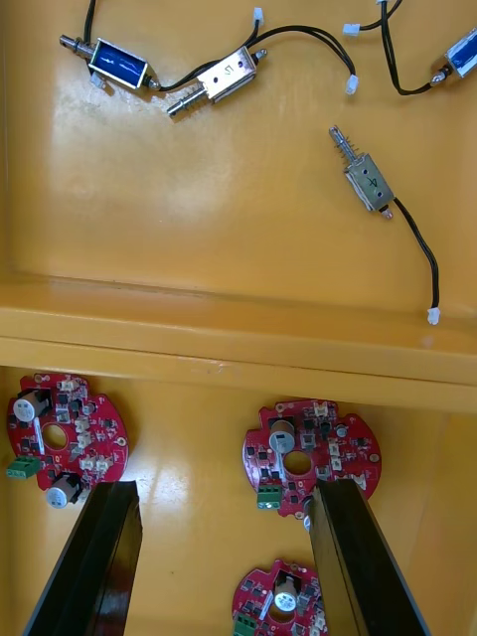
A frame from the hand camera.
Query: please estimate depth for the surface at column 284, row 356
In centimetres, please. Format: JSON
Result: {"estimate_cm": 18.8}
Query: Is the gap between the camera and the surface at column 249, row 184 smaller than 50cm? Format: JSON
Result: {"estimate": true}
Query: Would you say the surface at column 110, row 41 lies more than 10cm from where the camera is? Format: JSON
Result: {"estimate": true}
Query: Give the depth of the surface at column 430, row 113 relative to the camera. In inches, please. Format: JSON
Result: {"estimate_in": 8.7}
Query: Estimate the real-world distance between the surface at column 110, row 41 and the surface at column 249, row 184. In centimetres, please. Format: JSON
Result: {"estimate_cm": 11.1}
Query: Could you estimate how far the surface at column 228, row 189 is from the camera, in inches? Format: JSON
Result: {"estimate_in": 9.2}
